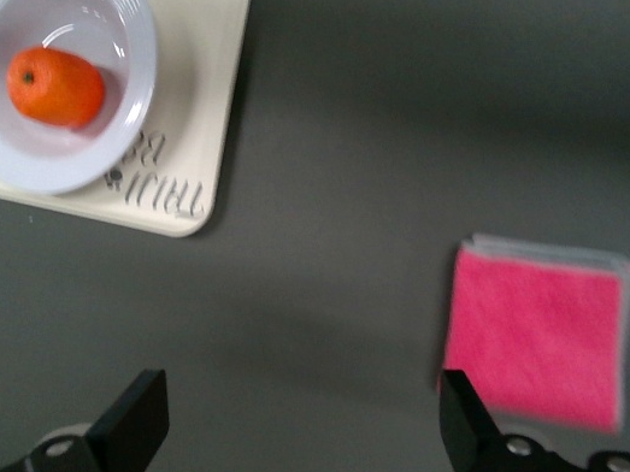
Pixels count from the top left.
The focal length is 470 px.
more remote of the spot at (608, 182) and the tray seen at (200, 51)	The tray seen at (200, 51)
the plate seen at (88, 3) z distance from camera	0.416 m
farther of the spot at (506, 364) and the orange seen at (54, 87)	The orange seen at (54, 87)
